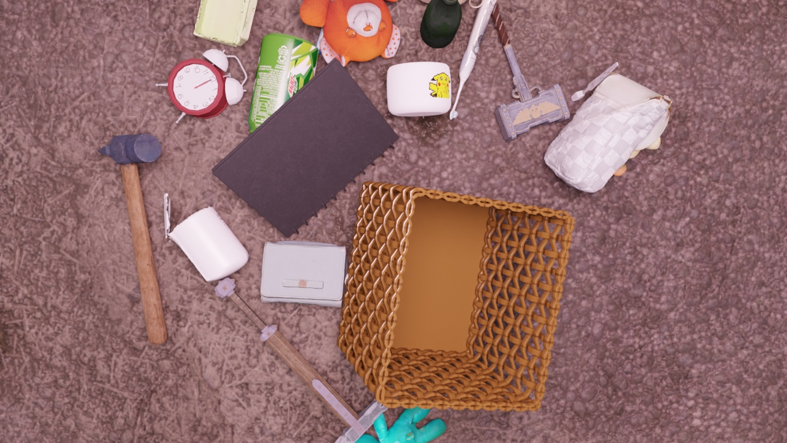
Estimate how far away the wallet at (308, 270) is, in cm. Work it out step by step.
Edge pixels: (261, 272), (346, 272)
Physical size parallel to the image plane ≈ 13.0 cm
Apparent size = 346 − 261 = 85 px
Focal length ≈ 560 px
Depth = focal length × physical size / apparent size = 560 × 13.0 / 85 = 85.6 cm
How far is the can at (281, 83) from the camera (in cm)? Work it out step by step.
Edge pixels: (272, 33), (253, 131)
Physical size parallel to the image plane ≈ 14.7 cm
Apparent size = √((272 − 253)² + (131 − 33)²) = 100 px
Depth = focal length × physical size / apparent size = 560 × 14.7 / 100 = 82.3 cm
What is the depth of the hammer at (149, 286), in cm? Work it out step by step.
Edge pixels: (112, 138), (165, 342)
Physical size parallel to the image plane ≈ 31.7 cm
Apparent size = √((165 − 112)² + (342 − 138)²) = 211 px
Depth = focal length × physical size / apparent size = 560 × 31.7 / 211 = 84.1 cm
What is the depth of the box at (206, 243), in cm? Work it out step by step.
Edge pixels: (164, 194), (233, 273)
Physical size parallel to the image plane ≈ 15.6 cm
Apparent size = √((233 − 164)² + (273 − 194)²) = 105 px
Depth = focal length × physical size / apparent size = 560 × 15.6 / 105 = 83.2 cm
